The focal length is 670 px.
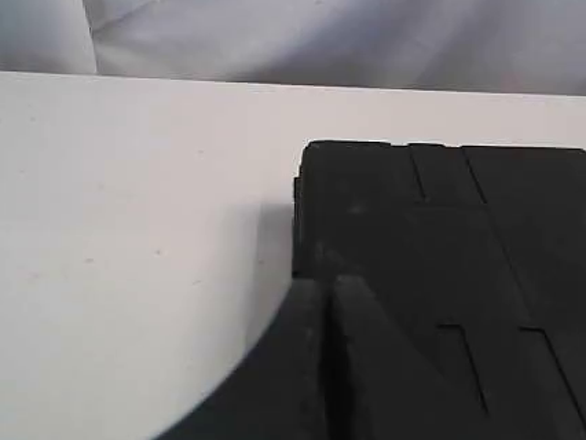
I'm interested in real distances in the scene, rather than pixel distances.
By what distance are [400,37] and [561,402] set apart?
0.65 m

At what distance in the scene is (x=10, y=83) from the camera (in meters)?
0.66

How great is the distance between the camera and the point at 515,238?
36.0 centimetres

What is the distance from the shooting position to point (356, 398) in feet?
0.26

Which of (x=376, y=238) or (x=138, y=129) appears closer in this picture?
(x=376, y=238)

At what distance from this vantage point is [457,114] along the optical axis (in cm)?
62.4

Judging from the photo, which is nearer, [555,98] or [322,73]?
[555,98]

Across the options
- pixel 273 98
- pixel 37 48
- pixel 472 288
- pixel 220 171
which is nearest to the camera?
pixel 472 288

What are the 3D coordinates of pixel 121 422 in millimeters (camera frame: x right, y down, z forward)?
(-82, 97, 340)

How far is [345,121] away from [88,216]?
0.24 metres

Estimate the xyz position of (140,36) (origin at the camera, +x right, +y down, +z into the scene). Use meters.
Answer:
(-0.200, -0.242, 0.888)

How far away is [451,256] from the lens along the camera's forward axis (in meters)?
0.35

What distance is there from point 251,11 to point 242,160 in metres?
0.37

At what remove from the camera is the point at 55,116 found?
606mm

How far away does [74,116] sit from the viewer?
0.61m

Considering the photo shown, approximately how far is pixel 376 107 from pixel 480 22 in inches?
11.39

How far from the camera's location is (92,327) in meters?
0.39

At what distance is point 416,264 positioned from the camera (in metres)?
0.34

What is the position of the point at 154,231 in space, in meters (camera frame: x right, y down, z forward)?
(-0.094, 0.008, 0.466)

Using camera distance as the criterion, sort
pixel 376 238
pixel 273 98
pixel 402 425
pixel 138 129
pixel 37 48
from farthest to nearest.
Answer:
pixel 37 48 > pixel 273 98 > pixel 138 129 > pixel 376 238 > pixel 402 425

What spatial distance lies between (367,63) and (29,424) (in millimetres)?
649

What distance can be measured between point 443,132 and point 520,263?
269mm

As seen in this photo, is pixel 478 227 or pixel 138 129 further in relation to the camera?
pixel 138 129
